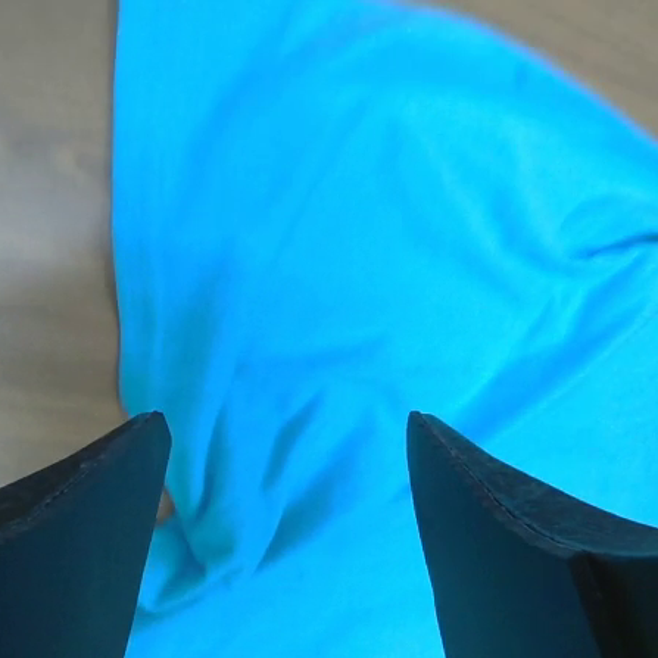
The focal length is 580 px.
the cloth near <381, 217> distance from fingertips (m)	0.15
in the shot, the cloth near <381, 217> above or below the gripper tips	above
